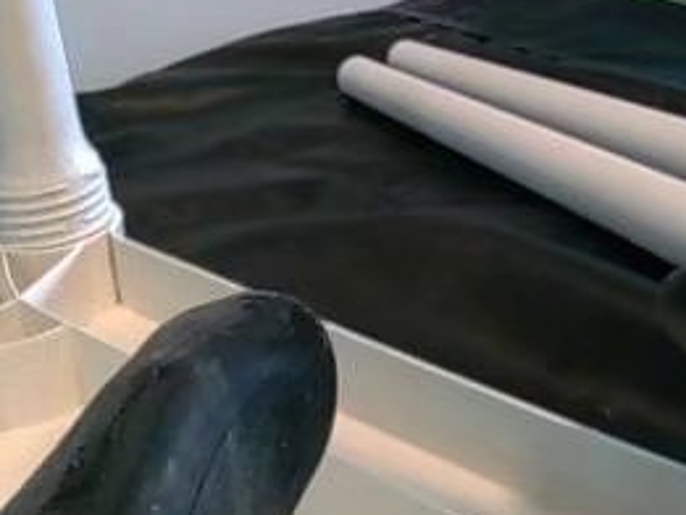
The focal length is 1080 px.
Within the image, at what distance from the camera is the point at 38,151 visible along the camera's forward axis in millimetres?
394

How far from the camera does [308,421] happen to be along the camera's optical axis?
0.303ft

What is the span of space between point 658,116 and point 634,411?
18.9 centimetres

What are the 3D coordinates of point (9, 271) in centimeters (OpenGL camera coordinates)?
(-12.5, -0.6, -42.1)

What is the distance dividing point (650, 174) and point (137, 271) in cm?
22.7

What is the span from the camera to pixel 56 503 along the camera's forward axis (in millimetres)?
68

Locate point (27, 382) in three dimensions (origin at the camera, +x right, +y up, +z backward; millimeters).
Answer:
(-101, -41, -361)

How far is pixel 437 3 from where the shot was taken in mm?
899

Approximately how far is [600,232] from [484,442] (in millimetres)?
209

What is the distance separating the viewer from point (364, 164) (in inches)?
23.93

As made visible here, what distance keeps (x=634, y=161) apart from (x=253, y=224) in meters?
0.192

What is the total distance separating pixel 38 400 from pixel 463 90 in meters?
0.345

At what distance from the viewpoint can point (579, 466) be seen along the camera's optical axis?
0.291 m

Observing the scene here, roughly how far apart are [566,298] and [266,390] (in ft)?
1.227

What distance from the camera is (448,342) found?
43.1 centimetres

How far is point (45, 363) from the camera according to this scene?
36.4cm

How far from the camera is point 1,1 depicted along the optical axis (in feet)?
1.213

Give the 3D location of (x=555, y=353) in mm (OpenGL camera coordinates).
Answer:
(85, -39, -414)
